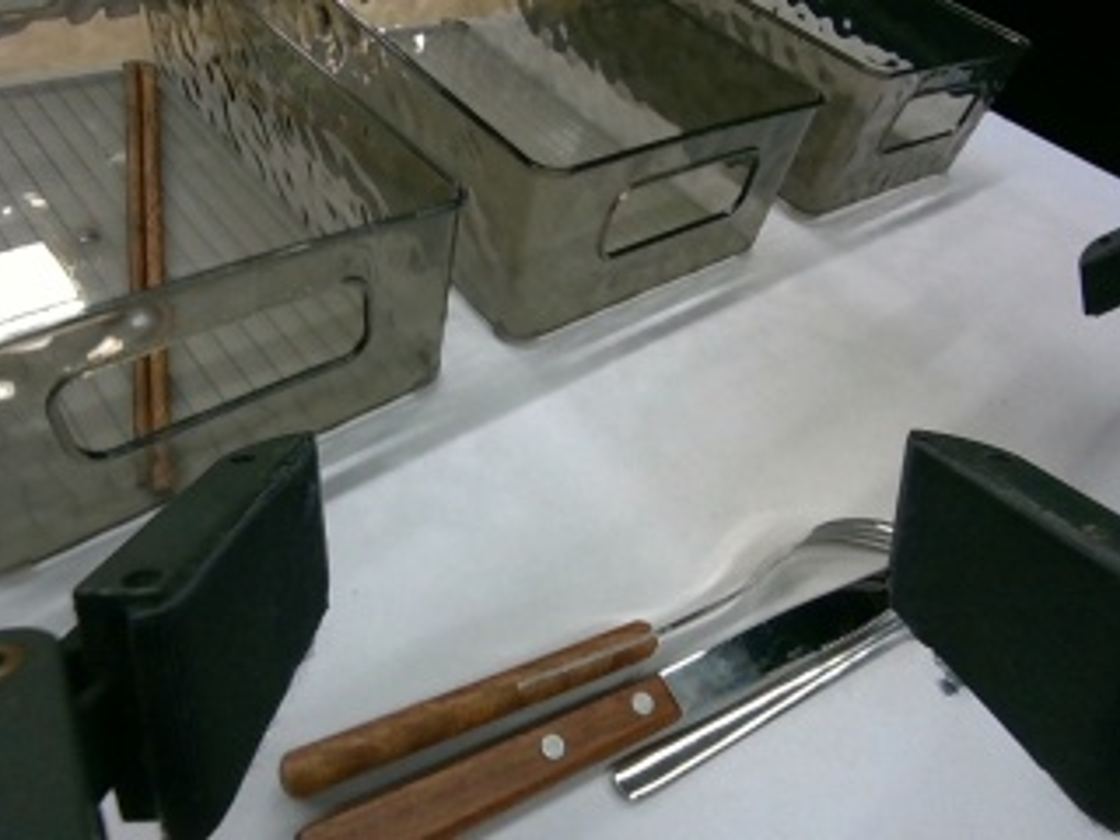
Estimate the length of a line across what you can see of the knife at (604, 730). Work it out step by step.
Physical span ≈ 1.3 cm
Edge pixels: (591, 701), (614, 752)
Span in pixels = √((614 - 591)² + (752 - 701)²) = 56 px
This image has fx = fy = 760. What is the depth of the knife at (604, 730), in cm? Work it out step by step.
Distance from the camera = focal length · physical span / span in pixels = 760 · 1.3 / 56 = 17.6 cm
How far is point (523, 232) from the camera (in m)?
0.253
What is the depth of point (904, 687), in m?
0.225
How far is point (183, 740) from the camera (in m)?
0.066
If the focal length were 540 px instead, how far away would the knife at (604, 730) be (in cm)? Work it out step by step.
Distance from the camera = focal length · physical span / span in pixels = 540 · 1.3 / 56 = 12.5 cm
